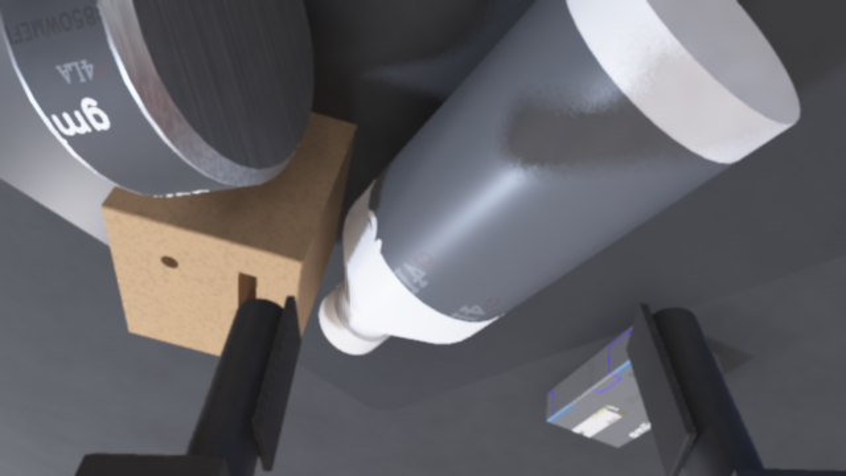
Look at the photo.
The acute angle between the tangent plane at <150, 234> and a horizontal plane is 0°.
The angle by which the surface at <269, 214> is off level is 90°.
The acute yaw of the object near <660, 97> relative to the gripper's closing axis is 57°.
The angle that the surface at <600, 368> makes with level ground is 90°.
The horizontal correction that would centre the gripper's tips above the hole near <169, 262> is 11 cm.
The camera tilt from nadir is 48°.
